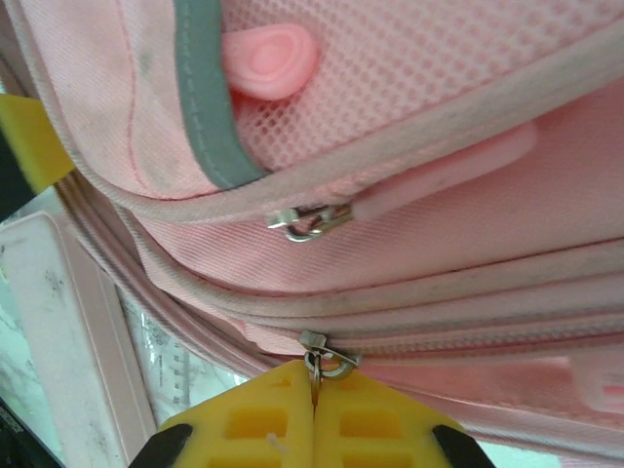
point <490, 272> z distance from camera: 8.2 centimeters
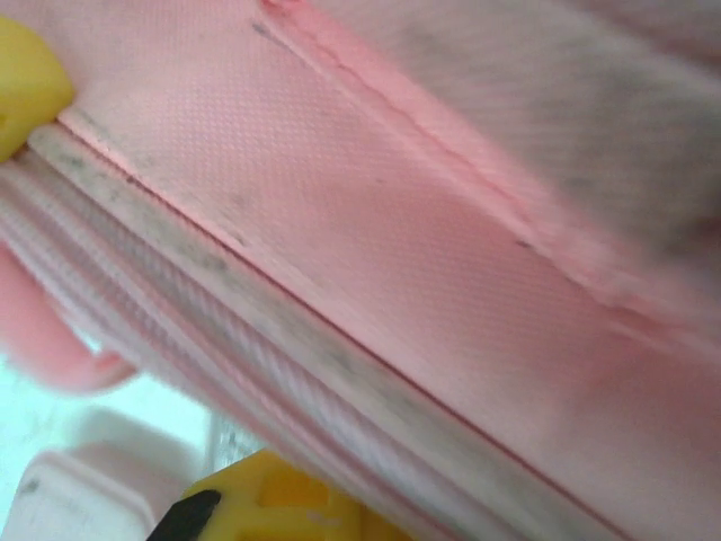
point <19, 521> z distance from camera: 19.7 centimeters
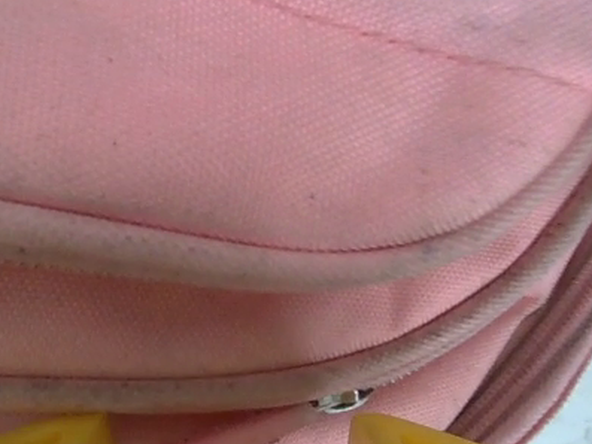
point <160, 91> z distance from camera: 8.0 centimeters
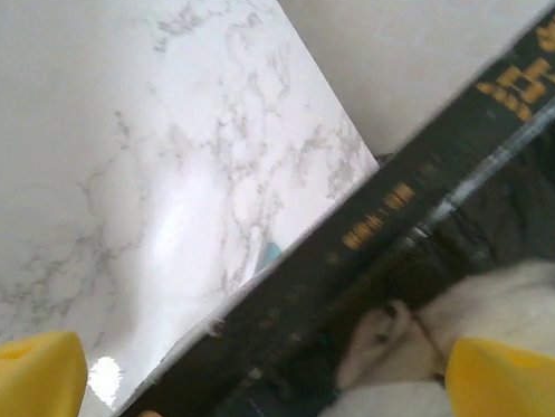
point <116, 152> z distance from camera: 24.6 centimeters
